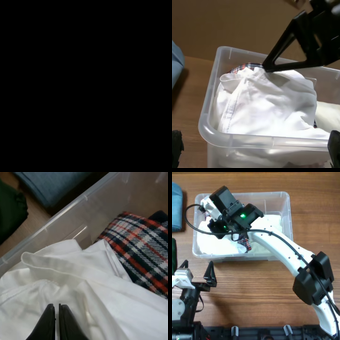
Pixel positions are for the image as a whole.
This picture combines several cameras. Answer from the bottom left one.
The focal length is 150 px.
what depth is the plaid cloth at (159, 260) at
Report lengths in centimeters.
15.4
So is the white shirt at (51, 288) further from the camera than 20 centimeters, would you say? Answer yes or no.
no
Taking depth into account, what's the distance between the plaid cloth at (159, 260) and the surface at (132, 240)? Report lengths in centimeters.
3.0
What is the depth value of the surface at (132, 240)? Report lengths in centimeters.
16.2
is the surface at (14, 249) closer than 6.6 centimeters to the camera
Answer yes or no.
no
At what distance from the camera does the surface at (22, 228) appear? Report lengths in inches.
11.5
